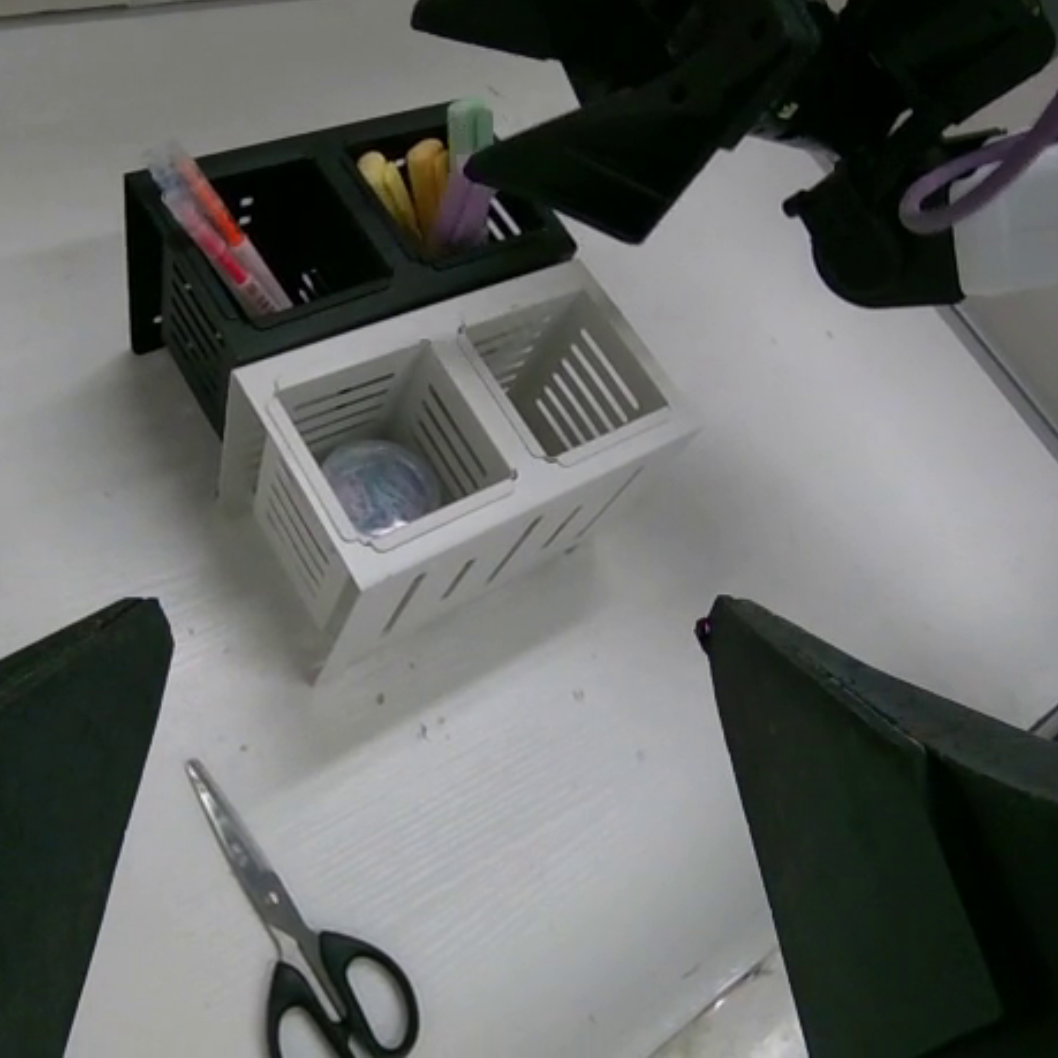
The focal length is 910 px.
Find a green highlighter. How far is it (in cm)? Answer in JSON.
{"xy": [473, 125], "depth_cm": 43.5}
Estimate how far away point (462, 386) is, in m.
0.39
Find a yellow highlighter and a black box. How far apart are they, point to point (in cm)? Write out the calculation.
Yellow highlighter: at (376, 169), depth ~ 43.5 cm
Black box: at (351, 268), depth ~ 43.8 cm
Difference across the image ~ 4.9 cm
Depth difference = 43.8 - 43.5 = 0.3 cm
Distance = sqrt(difference across the image**2 + depth difference**2) = sqrt(4.9**2 + 0.3**2) = 4.9 cm
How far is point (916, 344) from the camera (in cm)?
70.5
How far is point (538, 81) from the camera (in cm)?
70.5
